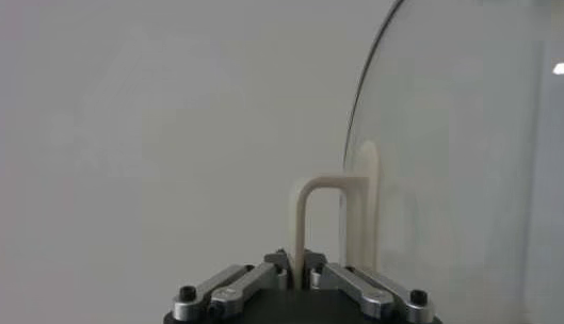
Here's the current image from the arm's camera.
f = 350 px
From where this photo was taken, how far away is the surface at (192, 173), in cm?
about 58.0 cm
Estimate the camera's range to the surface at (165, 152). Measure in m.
about 0.577 m
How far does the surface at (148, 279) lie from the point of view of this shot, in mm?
about 623 mm
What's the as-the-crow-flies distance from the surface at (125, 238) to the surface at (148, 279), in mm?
about 86 mm
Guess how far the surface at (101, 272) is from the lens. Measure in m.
about 0.628 m
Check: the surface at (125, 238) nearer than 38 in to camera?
yes
